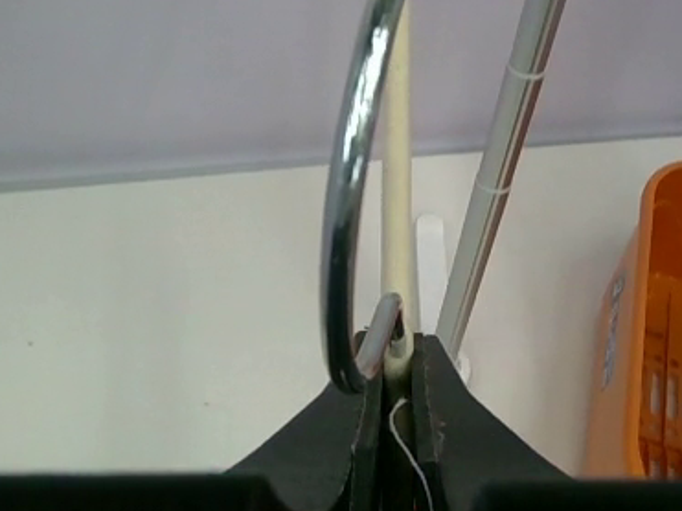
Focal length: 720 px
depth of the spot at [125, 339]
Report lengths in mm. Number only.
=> 645
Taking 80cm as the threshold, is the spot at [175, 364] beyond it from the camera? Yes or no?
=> no
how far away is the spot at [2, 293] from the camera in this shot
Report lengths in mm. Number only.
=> 666
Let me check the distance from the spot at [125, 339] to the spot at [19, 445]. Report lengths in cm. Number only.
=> 11.8
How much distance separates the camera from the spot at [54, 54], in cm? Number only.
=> 66.9
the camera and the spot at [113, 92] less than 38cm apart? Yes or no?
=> no
